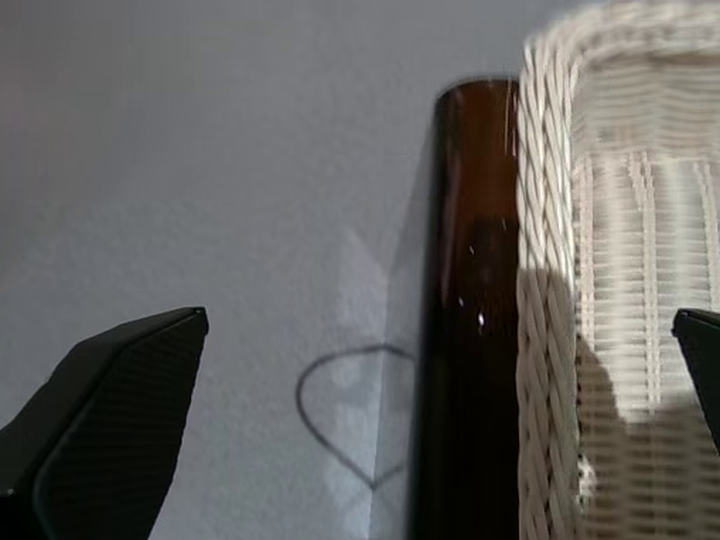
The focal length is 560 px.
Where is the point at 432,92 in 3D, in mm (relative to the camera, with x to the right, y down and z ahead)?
(75, -184, 576)

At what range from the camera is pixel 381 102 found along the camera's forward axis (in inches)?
23.05

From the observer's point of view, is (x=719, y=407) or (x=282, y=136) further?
(x=282, y=136)

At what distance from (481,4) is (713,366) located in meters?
0.589

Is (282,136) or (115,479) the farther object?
(282,136)

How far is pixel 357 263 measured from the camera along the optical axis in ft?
1.794

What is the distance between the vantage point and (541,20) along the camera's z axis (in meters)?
0.572

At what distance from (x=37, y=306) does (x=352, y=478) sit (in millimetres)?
388

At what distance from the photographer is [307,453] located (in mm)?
516

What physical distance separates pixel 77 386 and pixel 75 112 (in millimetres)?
692

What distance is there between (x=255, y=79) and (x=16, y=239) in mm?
326

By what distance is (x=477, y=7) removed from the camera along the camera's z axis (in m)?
0.590

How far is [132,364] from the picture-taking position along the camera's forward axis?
8.6cm

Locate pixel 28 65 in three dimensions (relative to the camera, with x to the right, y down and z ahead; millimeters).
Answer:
(-413, -255, 703)

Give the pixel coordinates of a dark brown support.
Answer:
(475,355)

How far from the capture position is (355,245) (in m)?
0.552

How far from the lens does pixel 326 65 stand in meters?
0.610
